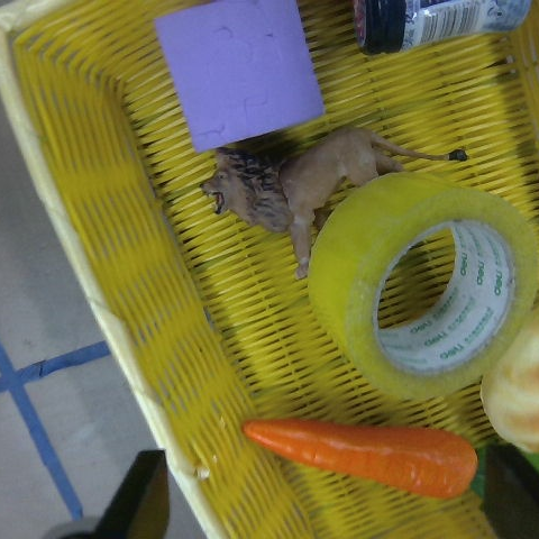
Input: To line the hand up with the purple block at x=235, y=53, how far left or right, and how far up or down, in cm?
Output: left by 3 cm, up by 15 cm
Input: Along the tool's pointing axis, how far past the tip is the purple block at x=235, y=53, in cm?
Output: approximately 8 cm
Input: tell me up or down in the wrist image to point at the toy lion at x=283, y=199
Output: up
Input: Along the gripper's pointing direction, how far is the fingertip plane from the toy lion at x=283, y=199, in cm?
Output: approximately 12 cm
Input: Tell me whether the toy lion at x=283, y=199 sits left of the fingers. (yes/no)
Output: yes
